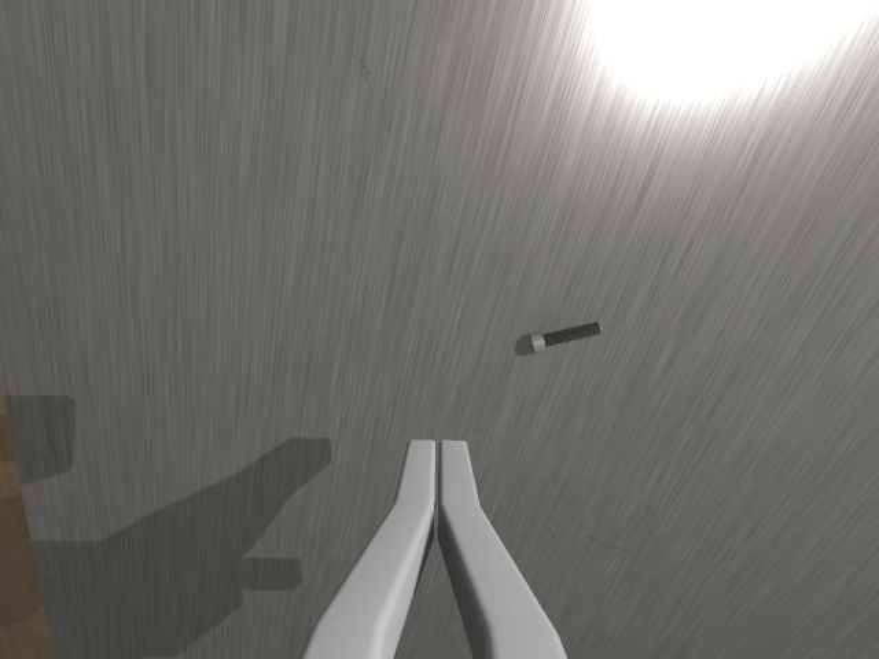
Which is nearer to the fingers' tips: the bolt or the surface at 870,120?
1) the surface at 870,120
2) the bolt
2
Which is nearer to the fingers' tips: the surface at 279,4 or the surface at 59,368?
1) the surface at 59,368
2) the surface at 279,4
2
